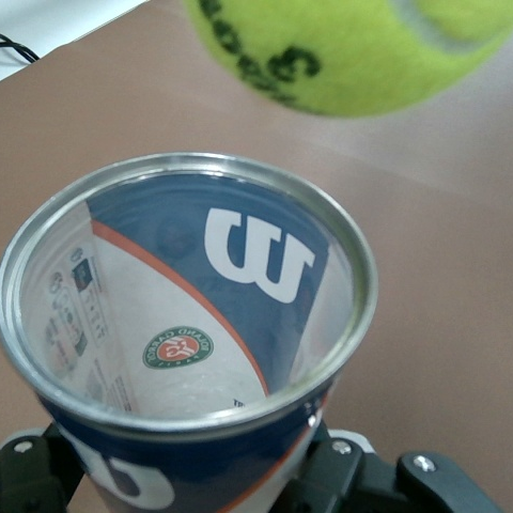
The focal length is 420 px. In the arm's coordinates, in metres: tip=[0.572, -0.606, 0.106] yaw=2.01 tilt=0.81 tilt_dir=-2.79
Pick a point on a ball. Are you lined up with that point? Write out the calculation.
Ball: at (357, 48)
Where the gripper would land, going straight down: (189, 483)
Error right in the image ≈ 0.037 m
Error up in the image ≈ 0.048 m
Image right, in the arm's axes = (cos(yaw), sin(yaw)) = (cos(2.01), sin(2.01)) = (-0.425, 0.905)
Image up, in the arm's axes = (-sin(yaw), cos(yaw)) = (-0.905, -0.425)
Move = error right × image right + error up × image up = 0.037 × (-0.425, 0.905) + 0.048 × (-0.905, -0.425) = (-0.059, 0.013) m
Goal = tip + move = (0.572, -0.606) + (-0.059, 0.013) = (0.513, -0.593) m
Distance to move = √((-0.059)² + 0.013²) = 0.060 m
Lined up (within 0.02 m)? 0.060 ≥ 0.02, so no
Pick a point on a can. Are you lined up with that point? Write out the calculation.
Can: at (186, 320)
Where the gripper would land, going straight down: (189, 483)
Error right in the image ≈ -0.005 m
Error up in the image ≈ 0.030 m
Image right, in the arm's axes = (cos(yaw), sin(yaw)) = (cos(2.01), sin(2.01)) = (-0.425, 0.905)
Image up, in the arm's axes = (-sin(yaw), cos(yaw)) = (-0.905, -0.425)
Move = error right × image right + error up × image up = -0.005 × (-0.425, 0.905) + 0.030 × (-0.905, -0.425) = (-0.025, -0.017) m
Goal = tip + move = (0.572, -0.606) + (-0.025, -0.017) = (0.547, -0.623) m
Distance to move = √((-0.025)² + (-0.017)²) = 0.030 m
Lined up (within 0.02 m)? 0.030 ≥ 0.02, so no
